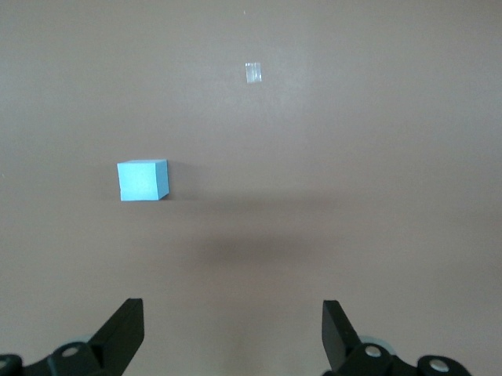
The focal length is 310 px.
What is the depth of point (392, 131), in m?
0.507
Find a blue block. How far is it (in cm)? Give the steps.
Location: (143, 180)
Edge pixels: (119, 180), (167, 179)
Span in pixels = √((167 - 119)² + (180 - 179)²) = 48 px
Actual span ≈ 7.6 cm
Depth = focal length · actual span / span in pixels = 310 · 7.6 / 48 = 49.1 cm
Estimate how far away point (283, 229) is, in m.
0.549
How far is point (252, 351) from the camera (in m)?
0.609
